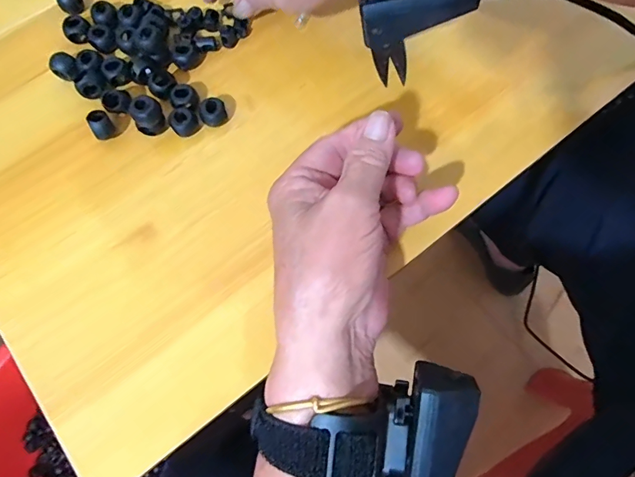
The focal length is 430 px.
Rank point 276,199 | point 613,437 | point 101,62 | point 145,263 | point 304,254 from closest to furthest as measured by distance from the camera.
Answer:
1. point 304,254
2. point 276,199
3. point 145,263
4. point 101,62
5. point 613,437

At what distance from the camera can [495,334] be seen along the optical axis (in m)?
0.718

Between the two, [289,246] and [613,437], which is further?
[613,437]

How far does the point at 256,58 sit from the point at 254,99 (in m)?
0.031

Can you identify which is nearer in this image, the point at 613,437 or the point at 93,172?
the point at 93,172

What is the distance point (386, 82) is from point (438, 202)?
10.6 centimetres

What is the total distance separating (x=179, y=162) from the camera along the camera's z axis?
26.8cm

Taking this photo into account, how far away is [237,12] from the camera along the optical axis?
0.915ft

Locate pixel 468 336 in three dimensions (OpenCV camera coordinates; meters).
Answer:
(0.256, 0.166, 0.728)

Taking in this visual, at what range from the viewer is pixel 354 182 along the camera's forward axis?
0.611 ft

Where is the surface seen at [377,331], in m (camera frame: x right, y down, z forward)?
(0.028, 0.043, 0.198)

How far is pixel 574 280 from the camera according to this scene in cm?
38.1

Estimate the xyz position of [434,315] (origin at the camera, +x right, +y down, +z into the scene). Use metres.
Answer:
(0.203, 0.134, 0.747)

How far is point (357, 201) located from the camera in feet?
0.586

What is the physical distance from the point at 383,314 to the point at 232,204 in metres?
0.116

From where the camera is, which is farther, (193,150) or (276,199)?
(193,150)

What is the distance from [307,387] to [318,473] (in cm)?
3.4

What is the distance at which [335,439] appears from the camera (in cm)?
17.4

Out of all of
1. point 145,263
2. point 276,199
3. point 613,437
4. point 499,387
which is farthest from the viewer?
point 499,387

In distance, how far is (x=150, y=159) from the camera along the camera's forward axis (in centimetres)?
26.8

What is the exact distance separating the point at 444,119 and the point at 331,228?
0.143 meters

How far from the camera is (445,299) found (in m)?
0.752

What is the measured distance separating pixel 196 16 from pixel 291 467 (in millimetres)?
274
